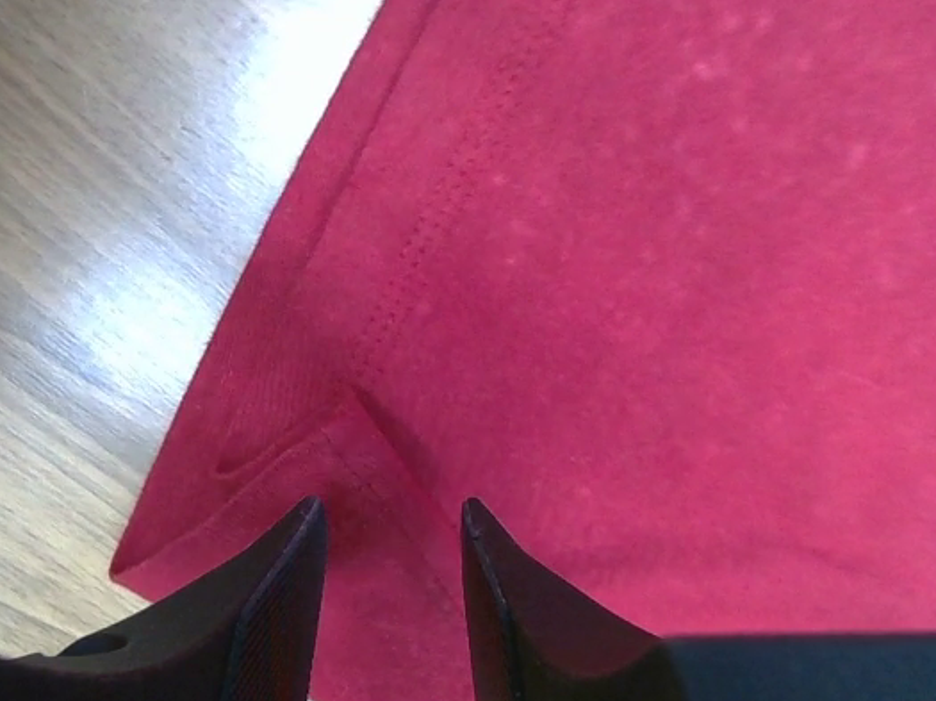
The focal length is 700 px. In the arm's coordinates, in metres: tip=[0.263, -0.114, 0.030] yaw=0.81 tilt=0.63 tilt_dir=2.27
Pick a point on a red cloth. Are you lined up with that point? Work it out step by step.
Red cloth: at (617, 268)
Where the gripper would land if lowered straight down: (386, 496)
Offset right in the picture ≈ 0.052 m
Offset up in the picture ≈ 0.051 m
Picture right, in the arm's axes = (cos(yaw), sin(yaw)) = (cos(0.81), sin(0.81)) = (0.689, 0.724)
Picture up, in the arm's axes = (-sin(yaw), cos(yaw)) = (-0.724, 0.689)
Move = offset right × picture right + offset up × picture up = 0.052 × (0.689, 0.724) + 0.051 × (-0.724, 0.689) = (-0.001, 0.073) m
New position = tip + move = (0.263, -0.114) + (-0.001, 0.073) = (0.262, -0.041) m
Length of the move = √((-0.001)² + 0.073²) = 0.073 m
Lined up (within 0.02 m)? 0.073 ≥ 0.02, so no
